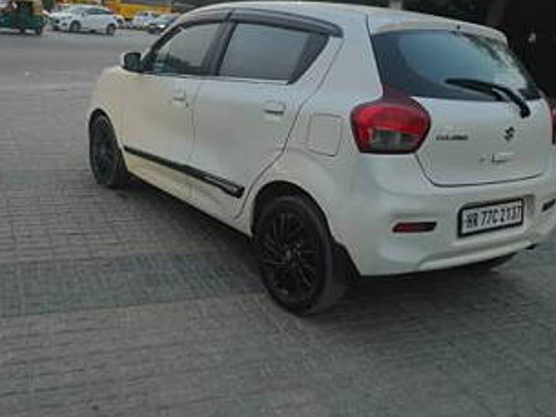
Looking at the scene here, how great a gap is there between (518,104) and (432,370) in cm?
143

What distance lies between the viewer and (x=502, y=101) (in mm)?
3341

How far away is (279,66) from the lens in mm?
3539

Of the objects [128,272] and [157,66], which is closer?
[128,272]

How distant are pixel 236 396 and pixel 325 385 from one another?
1.35 ft

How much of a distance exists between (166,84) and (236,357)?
2.19 meters

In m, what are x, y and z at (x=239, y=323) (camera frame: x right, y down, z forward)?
(-0.20, 0.59, 3.35)

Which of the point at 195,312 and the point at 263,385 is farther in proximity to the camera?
the point at 195,312

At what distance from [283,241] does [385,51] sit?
43.9 inches

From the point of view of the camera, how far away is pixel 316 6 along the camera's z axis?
11.6 feet

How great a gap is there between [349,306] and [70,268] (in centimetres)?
167

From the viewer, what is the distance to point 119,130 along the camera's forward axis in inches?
200

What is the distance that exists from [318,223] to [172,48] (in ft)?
6.83

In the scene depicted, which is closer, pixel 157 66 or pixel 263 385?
pixel 263 385

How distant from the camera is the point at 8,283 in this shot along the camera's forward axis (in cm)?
356

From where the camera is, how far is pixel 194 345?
10.2 feet

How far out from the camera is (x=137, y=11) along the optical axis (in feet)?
98.9

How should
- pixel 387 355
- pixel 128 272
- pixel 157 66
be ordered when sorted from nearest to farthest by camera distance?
pixel 387 355 → pixel 128 272 → pixel 157 66

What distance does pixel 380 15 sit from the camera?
131 inches

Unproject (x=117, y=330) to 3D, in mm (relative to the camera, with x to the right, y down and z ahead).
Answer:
(-794, 602, 3168)

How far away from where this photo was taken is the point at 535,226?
11.7 ft

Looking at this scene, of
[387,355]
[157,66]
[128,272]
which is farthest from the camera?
[157,66]

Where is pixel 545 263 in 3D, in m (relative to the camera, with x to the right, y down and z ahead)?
(1.91, 0.38, 4.71)
